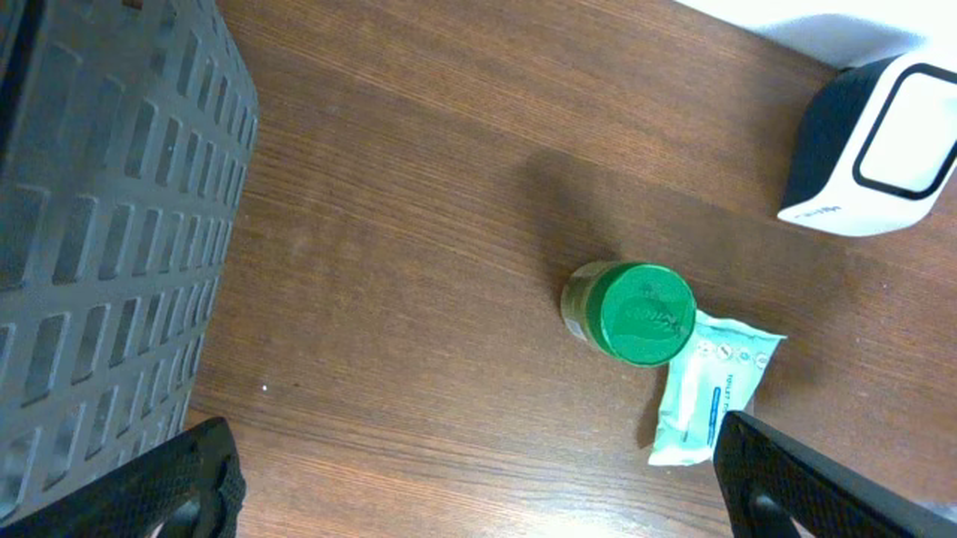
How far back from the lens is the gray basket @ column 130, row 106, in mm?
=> 161
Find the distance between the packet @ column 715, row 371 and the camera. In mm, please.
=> 384
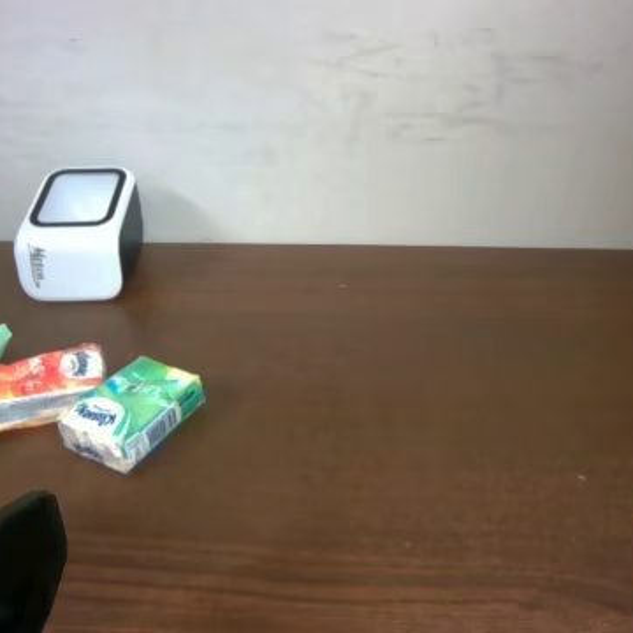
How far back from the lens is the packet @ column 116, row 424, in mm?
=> 326
